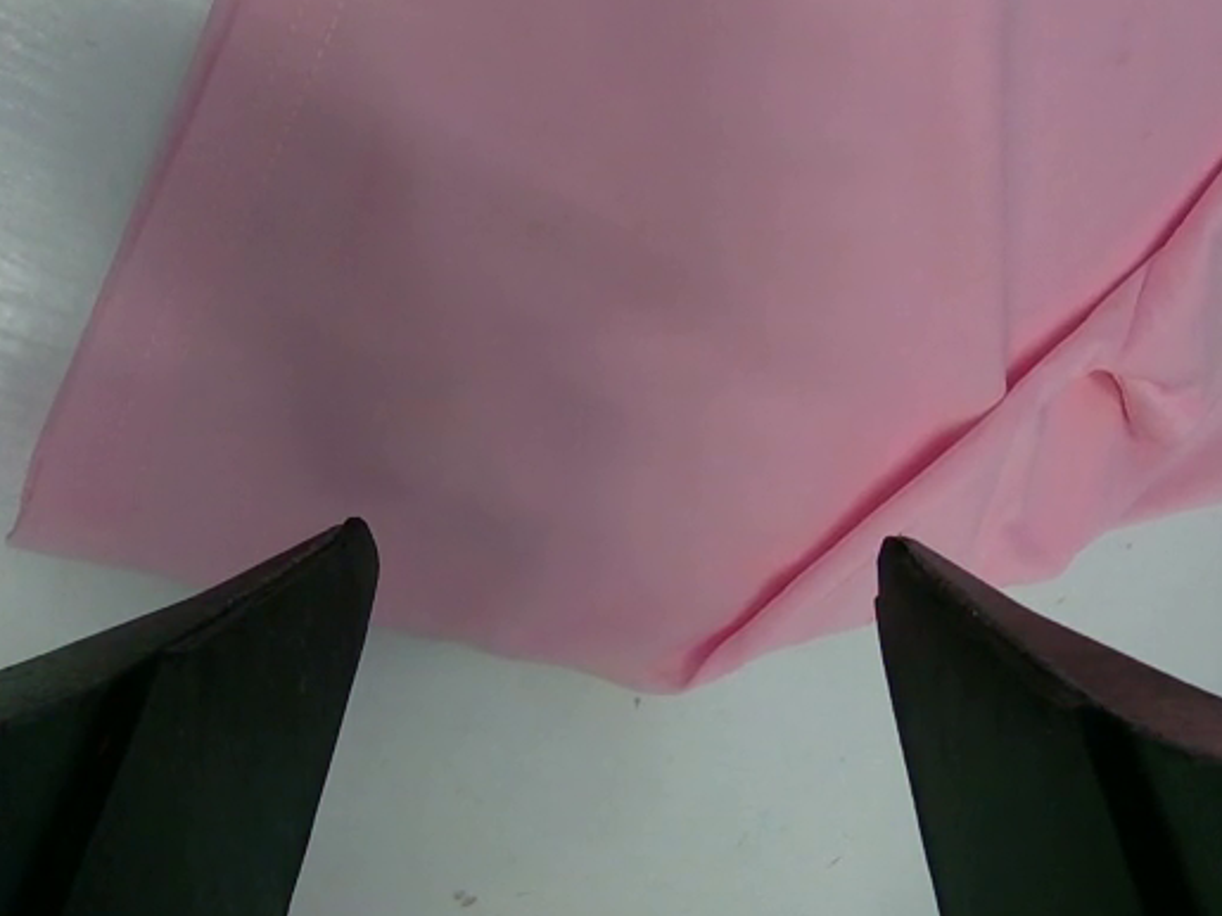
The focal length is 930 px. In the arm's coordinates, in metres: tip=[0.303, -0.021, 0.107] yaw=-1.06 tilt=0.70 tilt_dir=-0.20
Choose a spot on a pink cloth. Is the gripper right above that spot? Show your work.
Pink cloth: at (653, 236)
Going straight down, the gripper lands at: (445, 387)
Error right in the image ≈ 0.056 m
Error up in the image ≈ 0.033 m
Image right, in the arm's axes = (cos(yaw), sin(yaw)) = (cos(-1.06), sin(-1.06)) = (0.489, -0.872)
Image up, in the arm's axes = (-sin(yaw), cos(yaw)) = (0.872, 0.489)
Move = error right * image right + error up * image up = 0.056 * (0.489, -0.872) + 0.033 * (0.872, 0.489) = (0.056, -0.033) m
New position = tip + move = (0.303, -0.021) + (0.056, -0.033) = (0.359, -0.054) m
Distance to move = sqrt(0.056^2 + (-0.033)^2) = 0.065 m
Lined up (within 0.02 m)? 0.065 >= 0.02, so no
